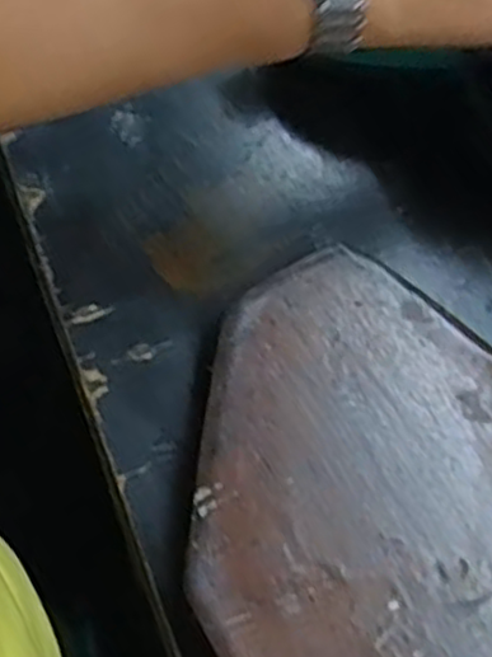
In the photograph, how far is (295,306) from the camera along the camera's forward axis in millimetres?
394

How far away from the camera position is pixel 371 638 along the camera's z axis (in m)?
0.361

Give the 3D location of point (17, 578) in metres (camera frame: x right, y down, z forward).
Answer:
(-0.114, 0.123, 0.421)

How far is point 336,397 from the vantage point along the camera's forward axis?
0.385m

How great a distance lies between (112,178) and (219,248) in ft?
0.213

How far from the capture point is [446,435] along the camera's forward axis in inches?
15.31

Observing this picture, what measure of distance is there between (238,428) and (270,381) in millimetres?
25

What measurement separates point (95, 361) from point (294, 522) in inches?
4.50

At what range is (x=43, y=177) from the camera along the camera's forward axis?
16.24 inches

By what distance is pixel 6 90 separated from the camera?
0.952 feet

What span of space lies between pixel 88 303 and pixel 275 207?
0.108 metres

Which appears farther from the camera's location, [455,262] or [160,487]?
[455,262]

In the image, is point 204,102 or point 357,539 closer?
point 357,539

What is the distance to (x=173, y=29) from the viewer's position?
0.287 m

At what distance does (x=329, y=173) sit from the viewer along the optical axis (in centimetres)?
43.9

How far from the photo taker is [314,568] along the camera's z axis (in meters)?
0.363

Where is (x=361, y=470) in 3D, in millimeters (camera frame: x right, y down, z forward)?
(48, 60, 379)

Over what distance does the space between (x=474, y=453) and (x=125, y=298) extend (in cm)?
17.2

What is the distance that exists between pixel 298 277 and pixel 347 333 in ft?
0.112

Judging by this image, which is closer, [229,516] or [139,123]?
[229,516]

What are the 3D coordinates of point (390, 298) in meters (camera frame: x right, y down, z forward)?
(0.066, -0.015, 0.403)
